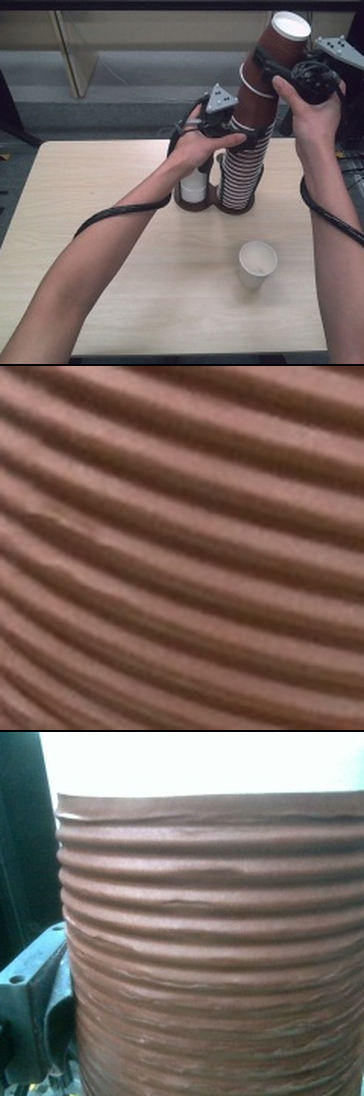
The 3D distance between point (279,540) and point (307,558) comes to 0.2 centimetres.
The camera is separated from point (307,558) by 5.1 centimetres.
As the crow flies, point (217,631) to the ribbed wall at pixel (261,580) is 0.5 centimetres.
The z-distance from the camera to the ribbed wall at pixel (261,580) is 5.1 centimetres.
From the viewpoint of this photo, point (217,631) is 5.3 centimetres away.
